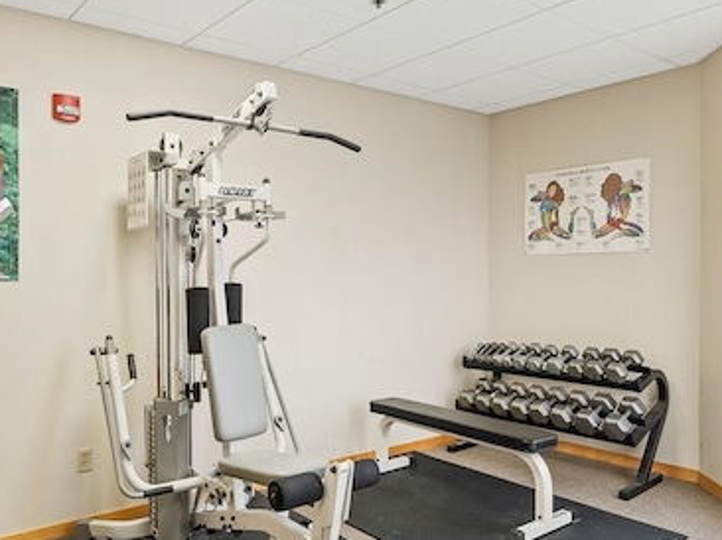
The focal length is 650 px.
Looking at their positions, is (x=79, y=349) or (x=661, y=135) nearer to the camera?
(x=79, y=349)

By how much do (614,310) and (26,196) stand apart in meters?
3.55

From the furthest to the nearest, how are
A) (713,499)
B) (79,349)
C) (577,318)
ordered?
(577,318)
(713,499)
(79,349)

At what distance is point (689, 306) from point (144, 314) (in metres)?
3.16

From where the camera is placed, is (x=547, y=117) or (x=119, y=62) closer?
(x=119, y=62)

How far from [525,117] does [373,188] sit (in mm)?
1348

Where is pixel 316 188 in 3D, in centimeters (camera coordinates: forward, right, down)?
(399, -28, -49)

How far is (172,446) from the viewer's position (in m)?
2.77

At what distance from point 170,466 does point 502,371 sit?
8.28 ft

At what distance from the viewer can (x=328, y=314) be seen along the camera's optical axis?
13.2 ft

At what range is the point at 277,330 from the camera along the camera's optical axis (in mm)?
3753

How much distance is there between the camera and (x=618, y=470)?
165 inches

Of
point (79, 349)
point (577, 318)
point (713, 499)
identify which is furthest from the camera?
point (577, 318)

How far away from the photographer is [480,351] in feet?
15.4

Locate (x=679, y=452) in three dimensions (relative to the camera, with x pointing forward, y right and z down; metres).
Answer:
(4.05, 1.93, 1.13)

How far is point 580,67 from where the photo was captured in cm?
401

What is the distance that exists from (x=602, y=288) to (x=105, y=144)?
3195 mm

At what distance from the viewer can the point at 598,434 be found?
3.71 metres

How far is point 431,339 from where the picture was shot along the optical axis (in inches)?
183

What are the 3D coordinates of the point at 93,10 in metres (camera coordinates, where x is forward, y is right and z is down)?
(2.93, -1.22, -1.17)

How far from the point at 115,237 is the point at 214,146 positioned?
811mm

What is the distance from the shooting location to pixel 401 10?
3089 mm
